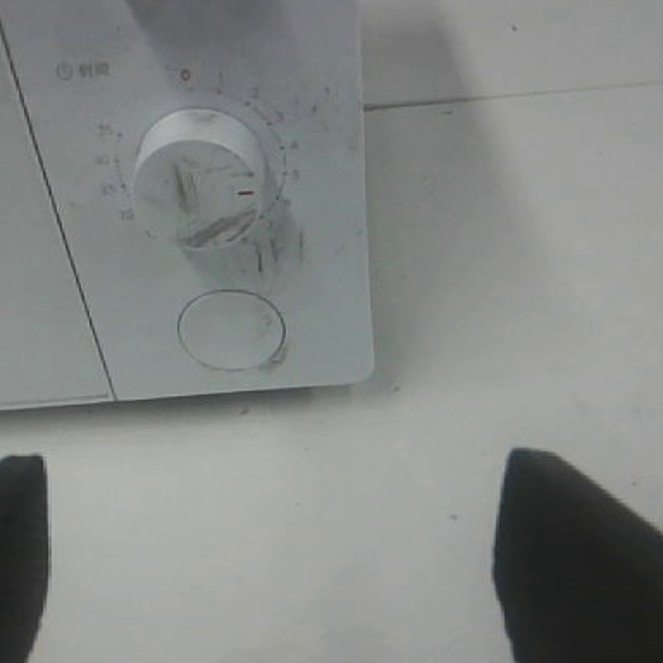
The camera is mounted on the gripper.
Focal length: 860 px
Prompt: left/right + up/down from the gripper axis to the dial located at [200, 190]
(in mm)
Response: left 17 / up 13

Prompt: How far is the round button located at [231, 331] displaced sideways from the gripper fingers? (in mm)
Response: left 10

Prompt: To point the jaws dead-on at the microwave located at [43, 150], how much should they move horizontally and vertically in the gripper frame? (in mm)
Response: left 64 / up 20

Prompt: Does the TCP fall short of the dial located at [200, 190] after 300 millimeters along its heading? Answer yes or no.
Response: no

